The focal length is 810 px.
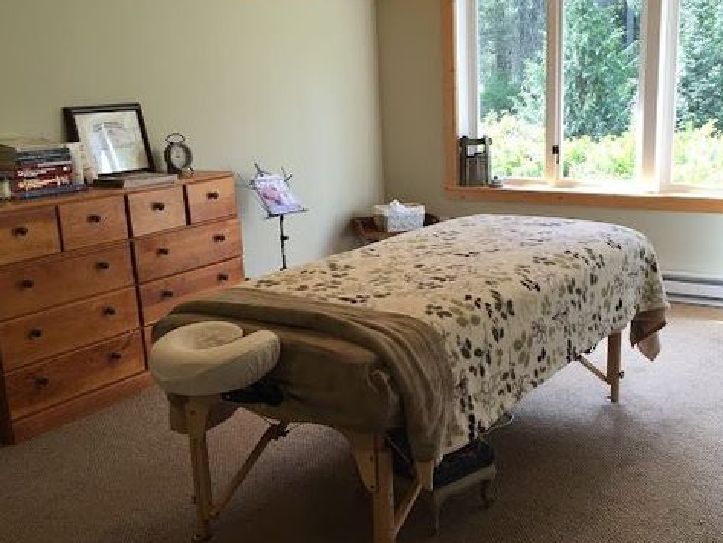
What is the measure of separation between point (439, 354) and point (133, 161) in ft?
8.09

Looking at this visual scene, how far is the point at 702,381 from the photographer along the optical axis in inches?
136

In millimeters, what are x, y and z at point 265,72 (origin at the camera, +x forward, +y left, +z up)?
(4763, 551, 1145)

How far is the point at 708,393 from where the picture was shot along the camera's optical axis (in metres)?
3.32

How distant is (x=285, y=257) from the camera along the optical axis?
492 centimetres

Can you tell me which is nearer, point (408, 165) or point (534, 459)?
point (534, 459)

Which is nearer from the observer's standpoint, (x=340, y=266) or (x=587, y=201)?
(x=340, y=266)

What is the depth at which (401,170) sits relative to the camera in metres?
5.72

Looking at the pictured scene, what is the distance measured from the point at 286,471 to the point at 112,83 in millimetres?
2116

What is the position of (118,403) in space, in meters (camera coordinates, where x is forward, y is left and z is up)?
(3.56, 1.04, -0.57)

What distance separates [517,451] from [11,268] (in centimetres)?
200

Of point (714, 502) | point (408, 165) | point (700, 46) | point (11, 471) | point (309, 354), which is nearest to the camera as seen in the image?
point (309, 354)

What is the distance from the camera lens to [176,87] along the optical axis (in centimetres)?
425

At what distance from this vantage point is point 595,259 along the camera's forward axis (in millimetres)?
2804

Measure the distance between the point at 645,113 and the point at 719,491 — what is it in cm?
277

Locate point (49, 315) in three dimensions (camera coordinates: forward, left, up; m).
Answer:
(3.27, 1.22, -0.18)

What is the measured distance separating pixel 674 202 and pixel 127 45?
10.1 feet

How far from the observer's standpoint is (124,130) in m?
3.96

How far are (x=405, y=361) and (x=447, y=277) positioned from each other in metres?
0.57

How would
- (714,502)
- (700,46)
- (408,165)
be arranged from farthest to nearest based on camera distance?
(408,165) → (700,46) → (714,502)

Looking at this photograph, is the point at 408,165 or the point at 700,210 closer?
the point at 700,210

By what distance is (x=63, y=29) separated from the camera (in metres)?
3.68

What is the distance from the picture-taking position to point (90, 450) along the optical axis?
312 cm
